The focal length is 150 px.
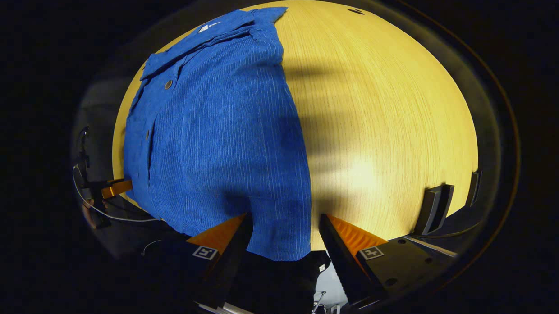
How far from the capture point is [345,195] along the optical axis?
0.12 metres

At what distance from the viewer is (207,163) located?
0.483 feet

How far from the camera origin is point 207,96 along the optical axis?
0.15 m

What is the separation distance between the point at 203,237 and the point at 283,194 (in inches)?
3.30

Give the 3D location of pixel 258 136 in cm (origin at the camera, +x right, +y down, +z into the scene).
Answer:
(-2.0, -2.2, 13.5)

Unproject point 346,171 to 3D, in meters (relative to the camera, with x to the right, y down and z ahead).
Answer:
(0.063, 0.015, 0.125)

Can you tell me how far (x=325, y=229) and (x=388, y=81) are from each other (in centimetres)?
20.0

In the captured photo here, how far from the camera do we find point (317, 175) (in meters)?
0.13

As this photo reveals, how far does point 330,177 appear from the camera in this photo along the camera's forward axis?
5.05 inches

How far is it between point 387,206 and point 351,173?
0.203 feet

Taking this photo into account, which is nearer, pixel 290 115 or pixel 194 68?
pixel 290 115

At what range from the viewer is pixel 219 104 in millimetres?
146

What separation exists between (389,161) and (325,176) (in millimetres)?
71

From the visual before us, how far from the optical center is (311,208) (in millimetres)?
131

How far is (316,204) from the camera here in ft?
0.43

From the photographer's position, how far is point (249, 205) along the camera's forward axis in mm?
137

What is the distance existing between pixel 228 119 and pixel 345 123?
0.12m

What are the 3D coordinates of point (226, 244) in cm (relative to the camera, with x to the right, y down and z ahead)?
(-3.8, 7.0, 7.9)

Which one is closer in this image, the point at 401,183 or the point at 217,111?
the point at 401,183

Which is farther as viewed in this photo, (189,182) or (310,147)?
(189,182)

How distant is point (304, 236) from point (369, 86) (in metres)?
0.20
